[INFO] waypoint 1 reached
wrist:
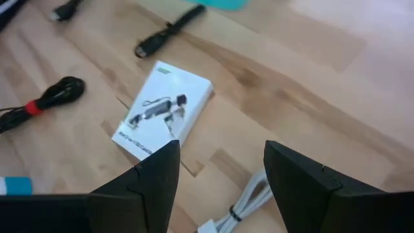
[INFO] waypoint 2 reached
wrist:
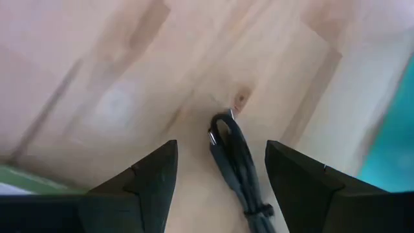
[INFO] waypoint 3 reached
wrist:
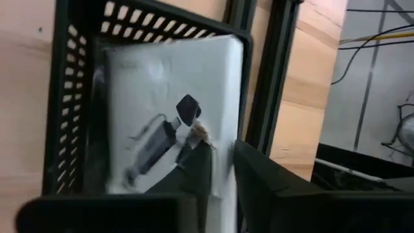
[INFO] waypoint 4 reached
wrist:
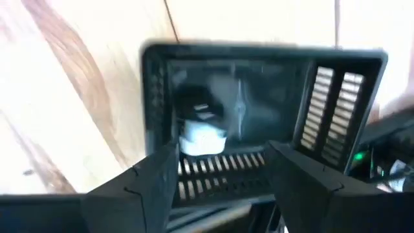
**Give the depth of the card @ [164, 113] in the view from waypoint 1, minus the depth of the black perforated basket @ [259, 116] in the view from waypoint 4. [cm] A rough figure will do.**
5 cm

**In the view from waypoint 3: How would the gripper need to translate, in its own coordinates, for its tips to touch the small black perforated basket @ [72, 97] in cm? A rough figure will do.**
Left: 9 cm / up: 2 cm / forward: 2 cm

